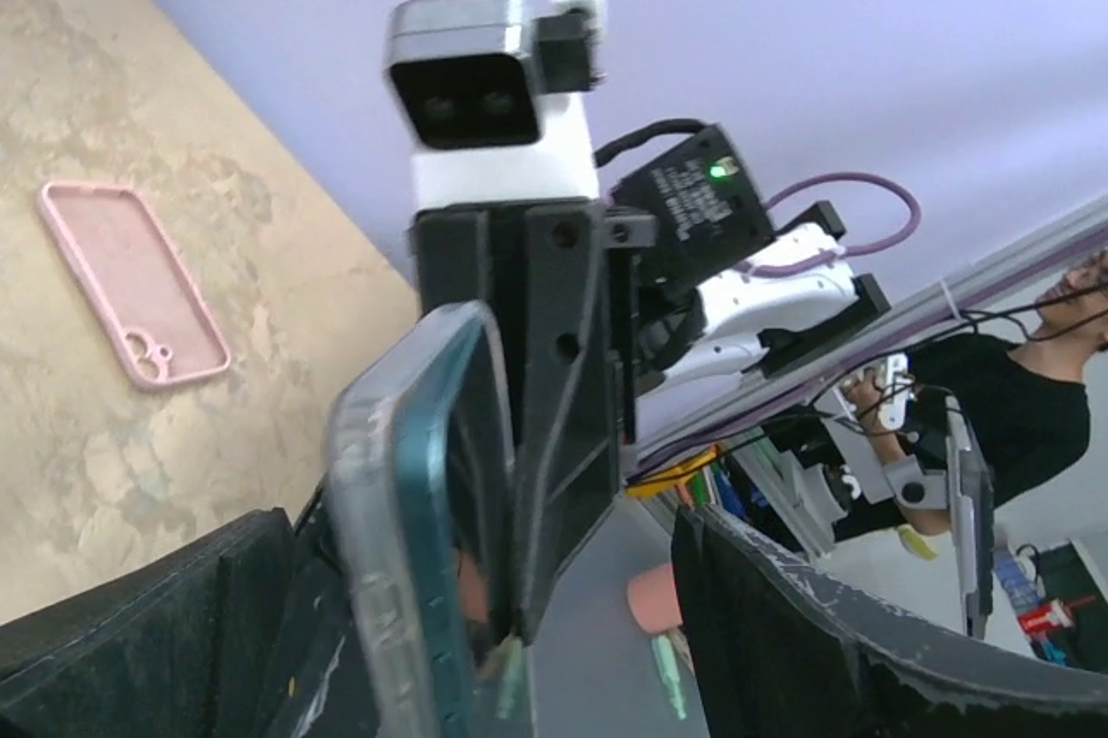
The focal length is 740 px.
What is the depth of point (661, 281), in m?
0.305
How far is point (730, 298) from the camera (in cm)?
42.4
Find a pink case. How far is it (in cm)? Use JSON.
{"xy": [136, 286], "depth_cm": 49.7}
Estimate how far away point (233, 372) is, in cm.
53.0
